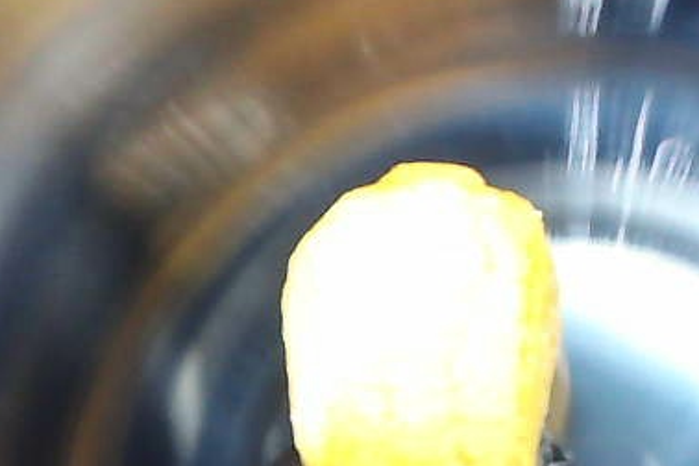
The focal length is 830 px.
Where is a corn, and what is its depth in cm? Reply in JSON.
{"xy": [418, 302], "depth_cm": 10.1}
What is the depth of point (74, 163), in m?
0.142
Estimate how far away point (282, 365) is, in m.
0.184
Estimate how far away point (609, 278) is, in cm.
19.7
